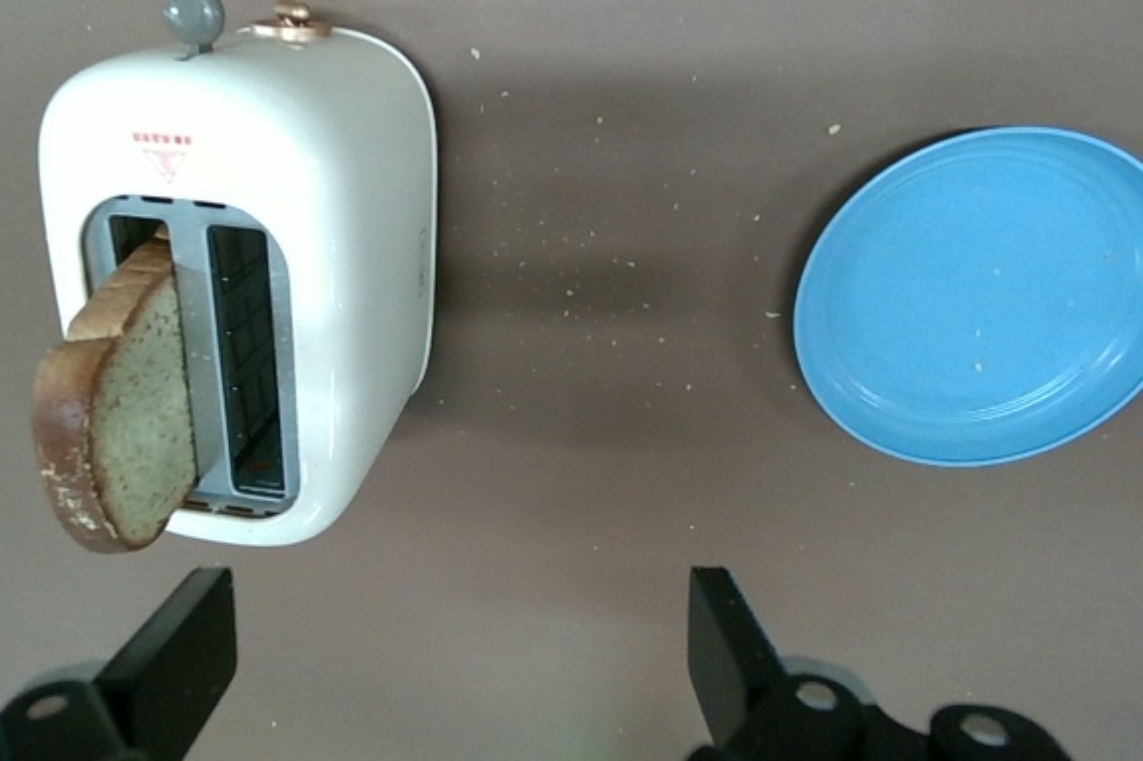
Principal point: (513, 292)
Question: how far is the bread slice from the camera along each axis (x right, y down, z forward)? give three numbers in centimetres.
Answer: [-14.2, 3.4, 27.1]

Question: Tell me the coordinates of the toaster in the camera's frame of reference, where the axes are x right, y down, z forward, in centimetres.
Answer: [-8.8, -5.5, 28.3]

